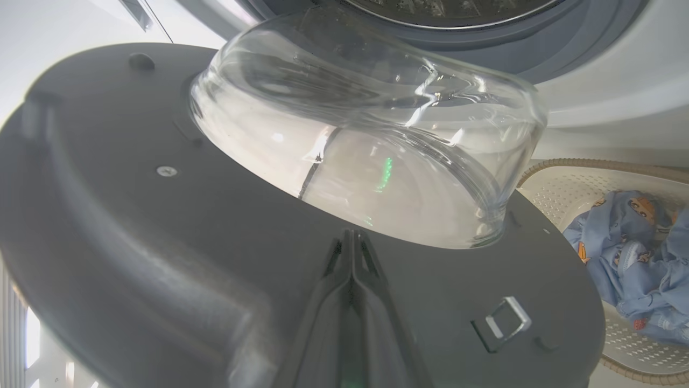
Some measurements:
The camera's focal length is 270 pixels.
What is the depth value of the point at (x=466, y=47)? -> roughly 34.4 cm
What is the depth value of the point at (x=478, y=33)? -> roughly 34.2 cm
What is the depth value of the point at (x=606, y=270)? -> roughly 32.3 cm
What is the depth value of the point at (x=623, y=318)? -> roughly 32.2 cm
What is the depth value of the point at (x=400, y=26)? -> roughly 34.1 cm
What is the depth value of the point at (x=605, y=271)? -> roughly 32.4 cm
